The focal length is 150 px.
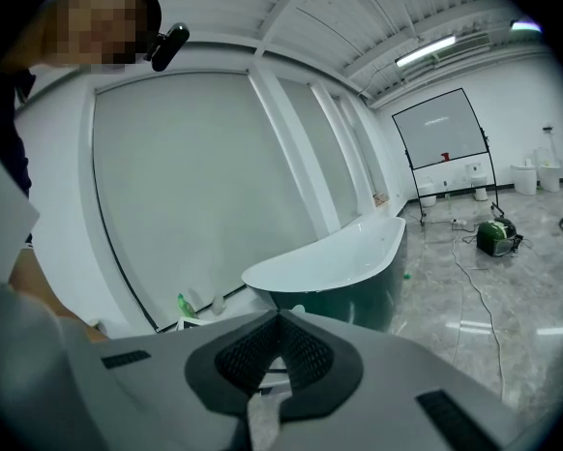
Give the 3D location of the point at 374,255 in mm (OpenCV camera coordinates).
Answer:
(876, 275, 1217)

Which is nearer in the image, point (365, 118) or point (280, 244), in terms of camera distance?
point (280, 244)

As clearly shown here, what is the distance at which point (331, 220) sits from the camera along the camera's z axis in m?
1.40

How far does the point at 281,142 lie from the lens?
53.79 inches

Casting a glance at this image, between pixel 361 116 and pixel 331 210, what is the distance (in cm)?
238.4

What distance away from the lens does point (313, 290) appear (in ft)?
1.21

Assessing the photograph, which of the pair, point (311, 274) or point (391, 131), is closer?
point (311, 274)

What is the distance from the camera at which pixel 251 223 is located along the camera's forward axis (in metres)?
1.14

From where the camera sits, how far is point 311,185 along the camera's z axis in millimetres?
1323

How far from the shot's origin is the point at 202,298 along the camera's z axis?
885 millimetres

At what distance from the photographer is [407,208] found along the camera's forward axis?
2820 mm

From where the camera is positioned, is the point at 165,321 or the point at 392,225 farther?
the point at 392,225

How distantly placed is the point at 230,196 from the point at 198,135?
0.58 metres

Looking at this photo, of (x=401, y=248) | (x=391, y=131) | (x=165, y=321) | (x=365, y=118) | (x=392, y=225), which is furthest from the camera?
(x=391, y=131)

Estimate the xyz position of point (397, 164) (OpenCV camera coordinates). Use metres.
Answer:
(2.890, -1.577, 2.999)

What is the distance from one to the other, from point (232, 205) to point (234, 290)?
656 mm

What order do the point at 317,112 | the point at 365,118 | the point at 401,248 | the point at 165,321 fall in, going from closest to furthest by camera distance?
the point at 401,248 → the point at 165,321 → the point at 317,112 → the point at 365,118

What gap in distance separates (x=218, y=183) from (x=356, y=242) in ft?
4.26

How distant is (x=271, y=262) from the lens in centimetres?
92.0

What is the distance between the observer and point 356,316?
0.40m

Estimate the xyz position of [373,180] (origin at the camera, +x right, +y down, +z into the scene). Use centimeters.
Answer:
(176.2, -87.8, 249.3)

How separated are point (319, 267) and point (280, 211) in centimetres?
58.6

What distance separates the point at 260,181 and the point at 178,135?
764 millimetres
